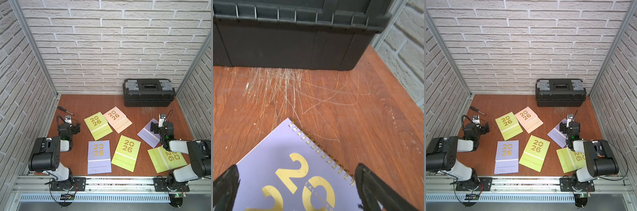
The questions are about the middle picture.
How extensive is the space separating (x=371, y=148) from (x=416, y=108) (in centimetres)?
16.8

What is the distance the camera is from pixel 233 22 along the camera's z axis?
158 mm

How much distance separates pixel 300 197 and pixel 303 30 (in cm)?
21.5

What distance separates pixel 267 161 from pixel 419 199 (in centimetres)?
20.0

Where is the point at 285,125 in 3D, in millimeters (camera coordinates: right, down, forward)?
(-51, 28, 172)

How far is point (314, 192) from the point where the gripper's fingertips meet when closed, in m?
0.058

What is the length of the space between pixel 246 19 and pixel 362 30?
182mm

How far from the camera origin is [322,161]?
158 mm

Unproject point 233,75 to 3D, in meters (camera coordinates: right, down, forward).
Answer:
(-0.170, -0.056, 0.210)

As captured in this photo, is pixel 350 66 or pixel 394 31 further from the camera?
pixel 394 31

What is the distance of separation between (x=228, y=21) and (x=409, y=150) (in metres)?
0.341

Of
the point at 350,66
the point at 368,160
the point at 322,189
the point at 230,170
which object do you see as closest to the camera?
the point at 230,170

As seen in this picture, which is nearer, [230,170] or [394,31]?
[230,170]

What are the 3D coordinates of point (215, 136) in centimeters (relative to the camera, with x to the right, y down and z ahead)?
(-14.5, 4.1, 14.5)

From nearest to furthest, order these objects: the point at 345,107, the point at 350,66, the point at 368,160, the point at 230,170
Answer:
the point at 230,170 → the point at 368,160 → the point at 345,107 → the point at 350,66

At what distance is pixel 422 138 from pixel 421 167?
0.188 feet

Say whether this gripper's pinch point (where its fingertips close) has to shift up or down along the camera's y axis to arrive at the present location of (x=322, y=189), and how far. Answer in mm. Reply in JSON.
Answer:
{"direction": "down", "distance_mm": 39}

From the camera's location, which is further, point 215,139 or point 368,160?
point 368,160

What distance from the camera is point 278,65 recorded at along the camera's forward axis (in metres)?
0.239

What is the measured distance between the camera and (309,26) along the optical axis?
185 mm

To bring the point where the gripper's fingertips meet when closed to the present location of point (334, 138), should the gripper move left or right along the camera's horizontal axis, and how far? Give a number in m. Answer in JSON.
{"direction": "right", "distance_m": 0.039}

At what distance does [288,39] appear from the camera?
0.197 m

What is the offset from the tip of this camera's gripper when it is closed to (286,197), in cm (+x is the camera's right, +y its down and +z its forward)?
(-1.8, 4.2, 2.8)

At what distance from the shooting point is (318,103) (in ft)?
0.739

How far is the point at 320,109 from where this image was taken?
0.218m

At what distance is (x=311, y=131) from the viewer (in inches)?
7.46

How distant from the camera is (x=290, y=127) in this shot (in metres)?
0.170
